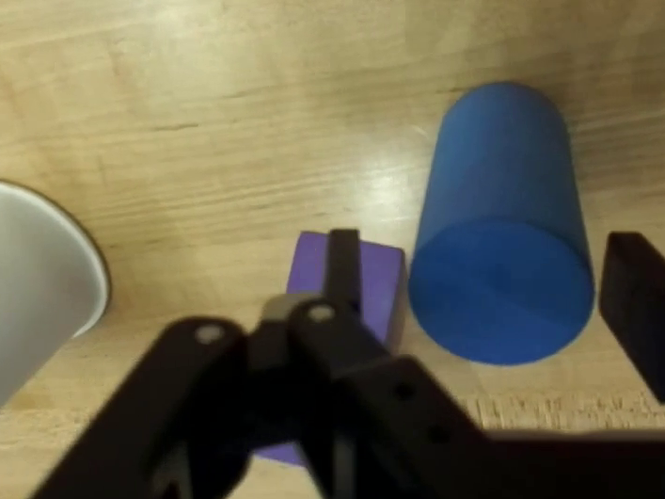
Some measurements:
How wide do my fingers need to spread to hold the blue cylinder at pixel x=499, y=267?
3.3 cm

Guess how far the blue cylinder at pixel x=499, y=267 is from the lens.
13.4 cm

